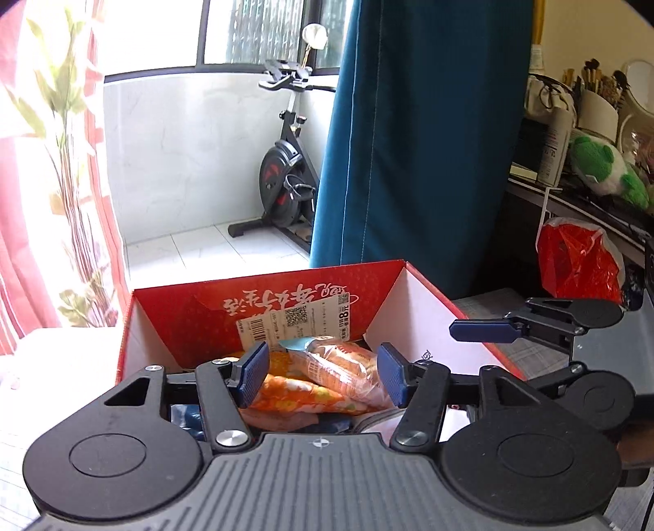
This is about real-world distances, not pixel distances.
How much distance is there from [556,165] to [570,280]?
22.7 cm

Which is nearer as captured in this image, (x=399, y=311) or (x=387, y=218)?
(x=399, y=311)

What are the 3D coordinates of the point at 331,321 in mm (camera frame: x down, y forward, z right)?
(52, 358, 10)

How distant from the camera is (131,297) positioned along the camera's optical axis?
248mm

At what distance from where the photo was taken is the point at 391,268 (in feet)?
1.159

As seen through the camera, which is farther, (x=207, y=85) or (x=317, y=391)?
(x=207, y=85)

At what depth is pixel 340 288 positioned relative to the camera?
0.339m

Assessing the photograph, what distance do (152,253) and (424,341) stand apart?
1.685 metres

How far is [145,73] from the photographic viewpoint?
1234 mm

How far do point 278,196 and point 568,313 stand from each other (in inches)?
63.43

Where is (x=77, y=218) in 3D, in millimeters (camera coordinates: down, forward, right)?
(-133, 521, -560)

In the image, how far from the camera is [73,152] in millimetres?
466

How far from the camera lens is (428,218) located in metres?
0.424

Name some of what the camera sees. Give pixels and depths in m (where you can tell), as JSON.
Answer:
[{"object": "exercise bike", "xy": [285, 175]}, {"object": "blue curtain", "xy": [416, 135], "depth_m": 0.359}]

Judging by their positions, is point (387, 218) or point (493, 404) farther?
point (387, 218)

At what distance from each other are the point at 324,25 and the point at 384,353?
7.620 feet

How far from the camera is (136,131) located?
4.427ft

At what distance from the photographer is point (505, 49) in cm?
27.2
